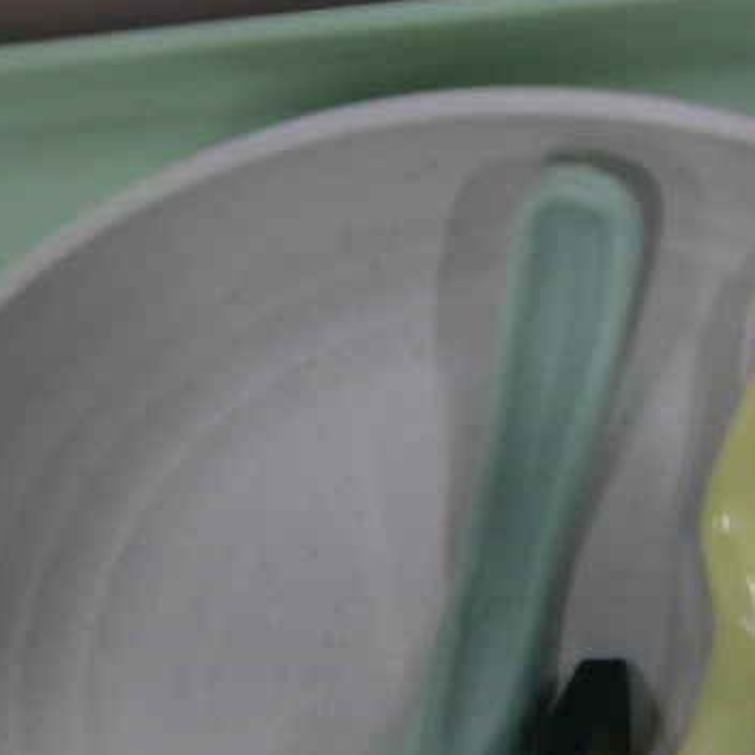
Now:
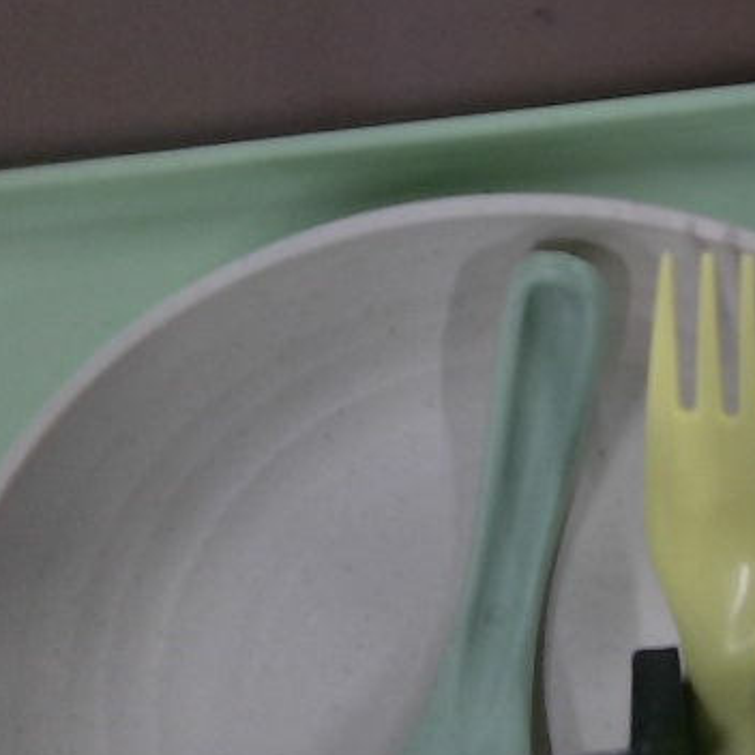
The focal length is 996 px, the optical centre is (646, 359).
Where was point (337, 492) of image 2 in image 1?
[304, 459]
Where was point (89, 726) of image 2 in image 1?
[0, 735]
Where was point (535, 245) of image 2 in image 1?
[548, 157]
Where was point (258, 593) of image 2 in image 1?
[206, 579]
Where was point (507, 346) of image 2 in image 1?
[514, 285]
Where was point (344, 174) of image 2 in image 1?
[316, 69]
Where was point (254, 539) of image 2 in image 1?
[201, 515]
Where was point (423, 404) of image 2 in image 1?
[410, 355]
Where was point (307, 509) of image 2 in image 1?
[267, 480]
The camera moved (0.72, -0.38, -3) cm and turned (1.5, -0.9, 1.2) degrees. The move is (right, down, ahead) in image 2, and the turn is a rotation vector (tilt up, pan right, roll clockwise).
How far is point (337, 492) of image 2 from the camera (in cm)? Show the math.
Match in image 1: (304, 459)
Lens distortion: small
Corrected for the turn = (304, 459) rotated by (-1.5, 0.9, -1.2) degrees = (323, 492)
Disparity in x = 323 − 337 = -14 px
Pixels from centre = 323 − 646 = -323 px
Depth = (focal length × move right − pixels from centre × move ahead) ÷ disparity = (996 × 0.72 − (-323) × (-3)) ÷ (-14) = (717.12 − 969) ÷ (-14) = -251.88 ÷ (-14) = 18.0 cm
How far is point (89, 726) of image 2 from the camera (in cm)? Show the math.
Match in image 1: (0, 735)
Lens distortion: small
Corrected for the turn = (0, 735) rotated by (-1.5, 0.9, -1.2) degrees = (24, 775)
Disparity in x = 24 − 89 = -65 px
Pixels from centre = 24 − 646 = -622 px
Depth = (focal length × move right − pixels from centre × move ahead) ÷ disparity = (996 × 0.72 − (-622) × (-3)) ÷ (-65) = (717.12 − 1866) ÷ (-65) = -1148.88 ÷ (-65) = 17.7 cm
